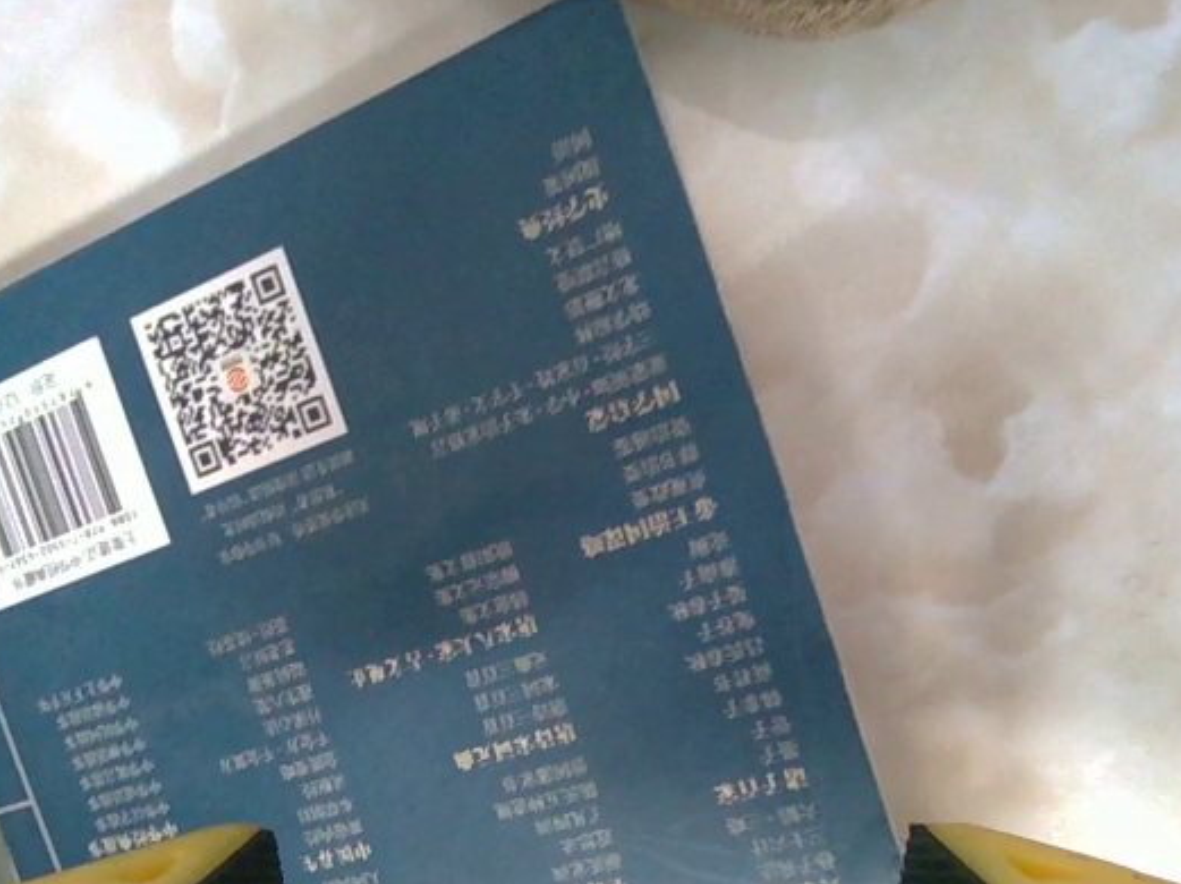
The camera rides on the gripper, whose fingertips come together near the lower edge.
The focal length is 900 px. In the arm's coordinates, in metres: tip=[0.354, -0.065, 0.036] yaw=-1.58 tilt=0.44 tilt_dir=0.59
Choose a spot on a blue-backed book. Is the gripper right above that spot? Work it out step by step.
Blue-backed book: at (343, 513)
Spot straight below the gripper: (630, 801)
Error right in the image ≈ -0.037 m
Error up in the image ≈ 0.036 m
Image right, in the arm's axes = (cos(yaw), sin(yaw)) = (cos(-1.58), sin(-1.58)) = (-0.009, -1.000)
Image up, in the arm's axes = (-sin(yaw), cos(yaw)) = (1.000, -0.009)
Move = error right * image right + error up * image up = -0.037 * (-0.009, -1.000) + 0.036 * (1.000, -0.009) = (0.036, 0.037) m
New position = tip + move = (0.354, -0.065) + (0.036, 0.037) = (0.390, -0.028) m
Distance to move = sqrt(0.036^2 + 0.037^2) = 0.052 m
Lined up (within 0.02 m)? 0.052 >= 0.02, so no
